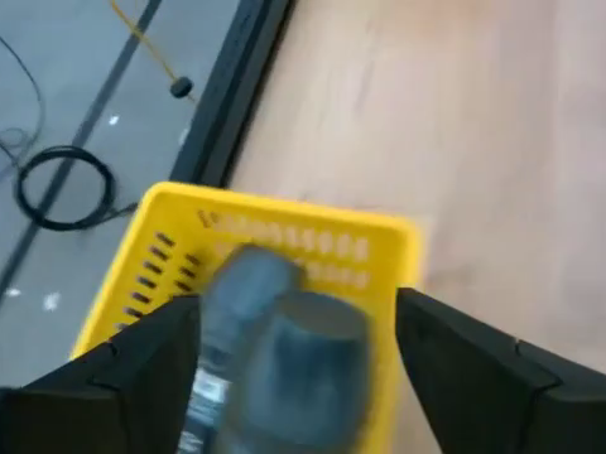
Prompt: Is the yellow tray at (166, 227) within a radius of 5 centimeters around the gripper fingertips?
Options: No | Yes
Response: No

Prompt: Is the blurred dark grey little bottle at (279, 341) within a radius of 4.3 centimeters around the gripper fingertips?
Options: No | Yes
Response: Yes

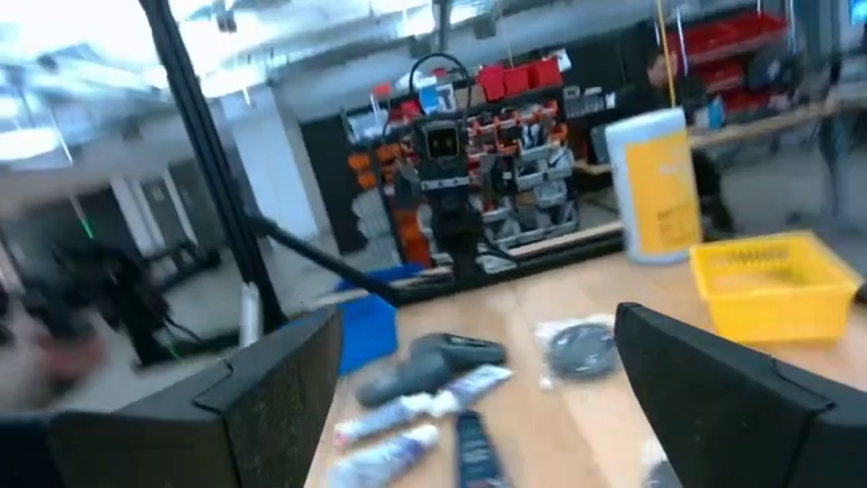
Prompt: Is the grey bottle at (436, 362) within a radius of 56 centimeters around the gripper fingertips?
Options: Yes | No
Response: Yes

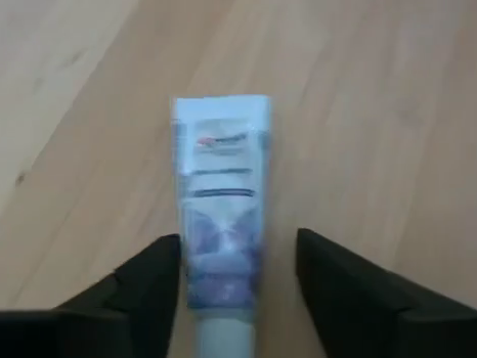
Prompt: Is the white tube at (220, 190) within a radius of 1 centimeter around the gripper fingertips?
Options: Yes | No
Response: No

